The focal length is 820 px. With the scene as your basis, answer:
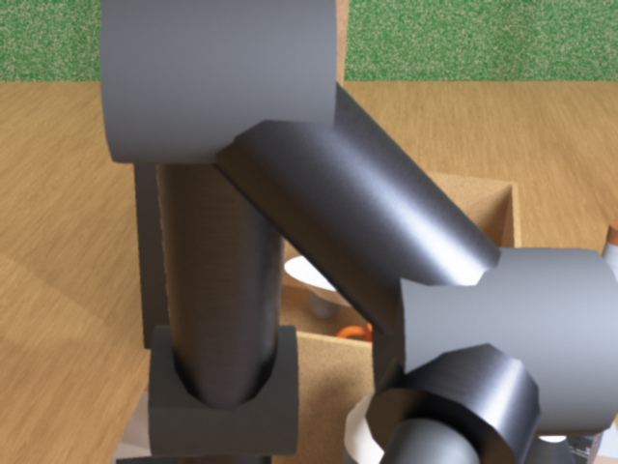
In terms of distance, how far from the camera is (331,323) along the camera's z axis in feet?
3.41

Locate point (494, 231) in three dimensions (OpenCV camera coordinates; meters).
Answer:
(0.243, -0.001, 1.071)

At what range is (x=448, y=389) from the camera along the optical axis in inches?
14.13

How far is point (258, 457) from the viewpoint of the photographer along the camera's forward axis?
624 millimetres

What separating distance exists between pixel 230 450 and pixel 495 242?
1.930 ft

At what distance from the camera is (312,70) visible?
371 mm

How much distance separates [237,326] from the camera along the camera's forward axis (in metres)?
0.51

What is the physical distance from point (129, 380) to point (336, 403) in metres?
1.28

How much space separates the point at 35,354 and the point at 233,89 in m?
1.79

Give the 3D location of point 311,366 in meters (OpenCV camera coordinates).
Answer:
(0.002, 0.121, 0.737)

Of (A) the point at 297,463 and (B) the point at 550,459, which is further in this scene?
(A) the point at 297,463

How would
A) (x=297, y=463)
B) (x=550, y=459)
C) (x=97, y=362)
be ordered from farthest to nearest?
(x=97, y=362), (x=297, y=463), (x=550, y=459)

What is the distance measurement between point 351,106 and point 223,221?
0.317 ft

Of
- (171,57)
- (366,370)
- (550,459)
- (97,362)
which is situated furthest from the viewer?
(97,362)

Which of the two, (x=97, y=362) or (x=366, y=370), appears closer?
(x=366, y=370)

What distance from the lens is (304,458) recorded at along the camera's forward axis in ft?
2.59

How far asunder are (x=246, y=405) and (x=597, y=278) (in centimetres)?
27.6

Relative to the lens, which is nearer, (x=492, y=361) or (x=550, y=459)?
(x=492, y=361)

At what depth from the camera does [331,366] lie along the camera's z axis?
73.3 centimetres

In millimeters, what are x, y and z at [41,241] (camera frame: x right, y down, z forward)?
(-816, 28, 2497)

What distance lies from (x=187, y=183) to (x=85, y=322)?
1.80 meters

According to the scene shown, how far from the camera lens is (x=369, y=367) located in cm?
72.5

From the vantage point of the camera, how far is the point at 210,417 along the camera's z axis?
22.70 inches
